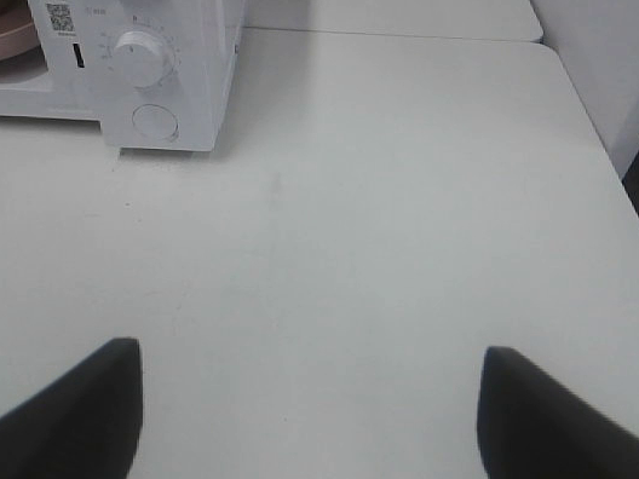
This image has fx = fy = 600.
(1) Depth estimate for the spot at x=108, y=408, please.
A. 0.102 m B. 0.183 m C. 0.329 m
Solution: A
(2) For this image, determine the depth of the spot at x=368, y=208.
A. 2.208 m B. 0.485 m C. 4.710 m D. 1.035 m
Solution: B
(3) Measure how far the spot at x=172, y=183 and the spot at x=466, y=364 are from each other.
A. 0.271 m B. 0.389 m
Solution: A
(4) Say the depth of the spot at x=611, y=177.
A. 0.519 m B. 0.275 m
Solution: A
